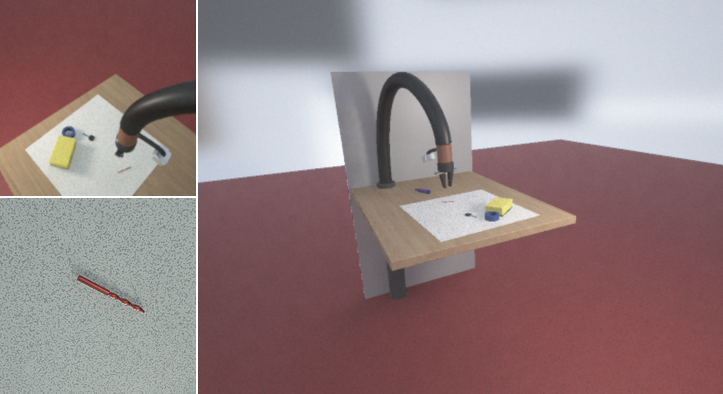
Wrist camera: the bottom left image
Which of the two, pixel (70,253) or pixel (137,369), is further from the camera? pixel (137,369)
What's the distance from my viewpoint to pixel (62,255)? Give it in cm. 16.8 cm
How far are pixel (149,351) and pixel (70,253) from each other? Give it in cm. 9.7 cm
what's the real distance pixel (62,255) to pixel (137,369)
Give it in cm. 10.8 cm
Give me the depth of pixel (167,350). Give it in cm. 20.7 cm
How far is pixel (155,280) from me, looking through this camera? Give it in cm. 18.3 cm
camera to pixel (157,386) distance pls
Give it in cm. 22.0 cm
